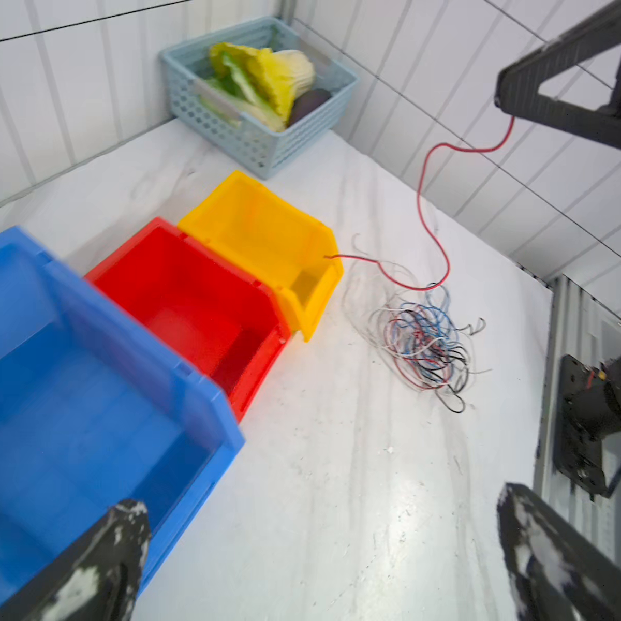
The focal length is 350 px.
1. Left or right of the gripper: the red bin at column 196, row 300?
left
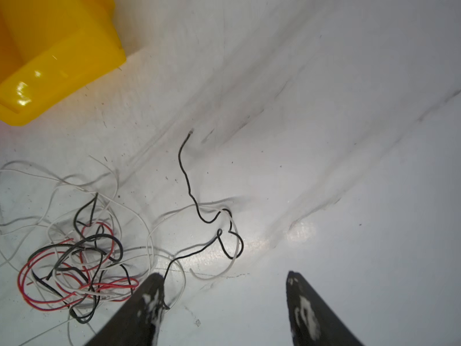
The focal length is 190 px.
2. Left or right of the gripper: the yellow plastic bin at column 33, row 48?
left
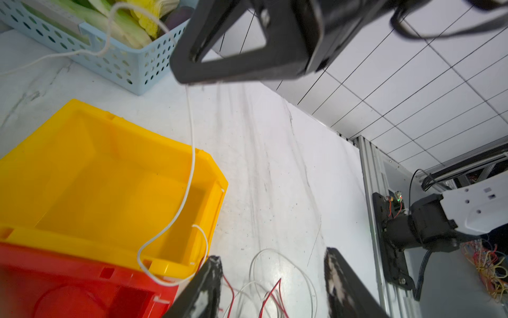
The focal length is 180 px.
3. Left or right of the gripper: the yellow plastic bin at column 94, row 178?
left
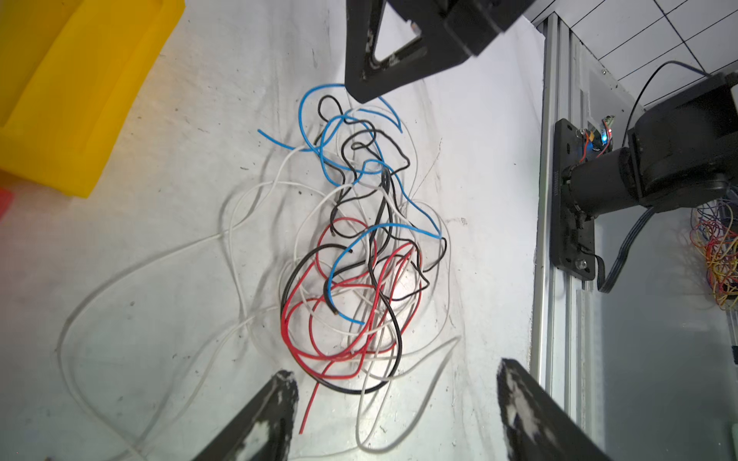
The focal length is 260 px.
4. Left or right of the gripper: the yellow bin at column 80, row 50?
left
